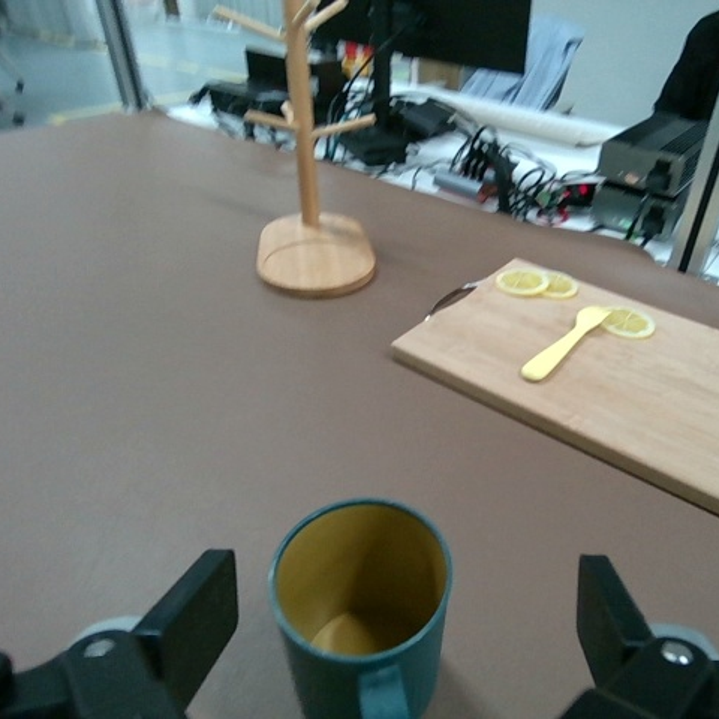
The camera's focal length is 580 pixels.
**Should the hand be moved left or right to match up with the cutting board near [685, 405]? Answer in JSON.**
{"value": "right"}

**In a straight line, how far is the cup near [358, 577] from the fingertips in inches? Roughly is fine. Answer in JSON.**
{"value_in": 7}

**Camera-to-cutting board near [685, 405] range in inches? Roughly is fine. Answer in JSON.**
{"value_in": 20}

